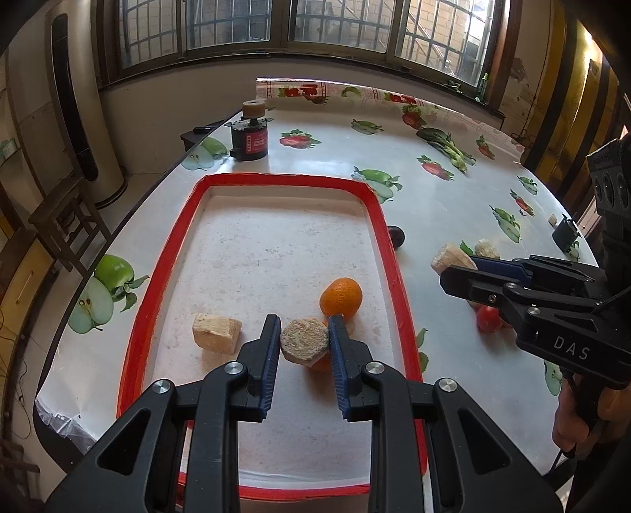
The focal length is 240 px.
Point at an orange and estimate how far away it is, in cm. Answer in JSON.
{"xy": [340, 298], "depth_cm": 17.5}
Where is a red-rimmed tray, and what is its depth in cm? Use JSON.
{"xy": [215, 195], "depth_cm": 28.4}
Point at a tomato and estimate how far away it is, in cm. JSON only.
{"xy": [489, 321], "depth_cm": 18.0}
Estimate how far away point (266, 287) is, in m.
0.211
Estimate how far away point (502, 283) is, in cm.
10.1
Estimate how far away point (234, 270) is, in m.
0.219
